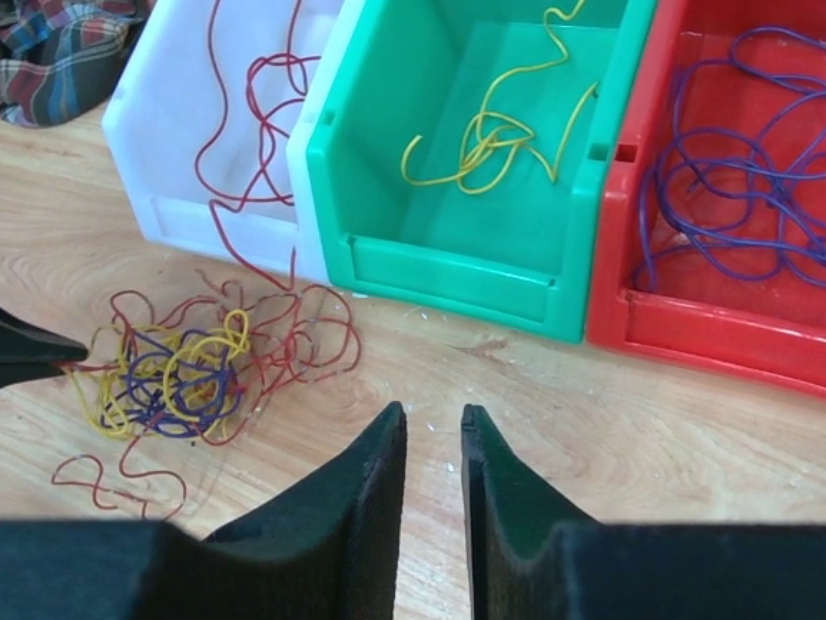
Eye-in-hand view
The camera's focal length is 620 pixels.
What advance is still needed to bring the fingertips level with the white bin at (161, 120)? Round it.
Around 20 cm to go.
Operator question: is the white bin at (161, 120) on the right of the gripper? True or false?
false
